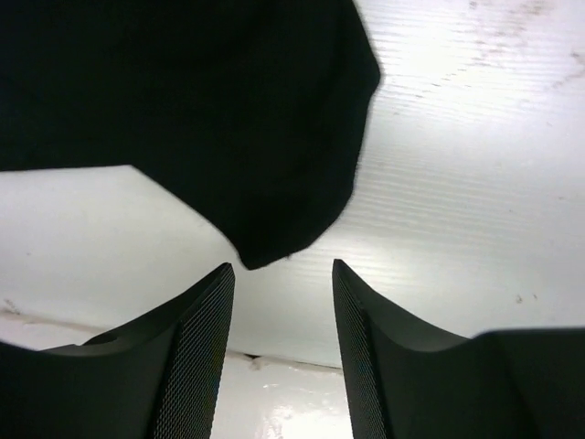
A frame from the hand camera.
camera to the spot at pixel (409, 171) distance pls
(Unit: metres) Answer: 0.235 metres
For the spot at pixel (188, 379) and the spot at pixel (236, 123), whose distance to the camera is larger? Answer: The spot at pixel (236, 123)
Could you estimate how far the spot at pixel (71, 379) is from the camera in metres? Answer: 0.047 metres
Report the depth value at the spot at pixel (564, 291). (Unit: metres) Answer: 0.246 metres
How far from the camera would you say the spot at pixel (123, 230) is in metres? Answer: 0.258 metres
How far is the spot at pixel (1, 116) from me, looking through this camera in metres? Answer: 0.243 metres
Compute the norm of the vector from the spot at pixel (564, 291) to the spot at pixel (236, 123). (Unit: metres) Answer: 0.252 metres
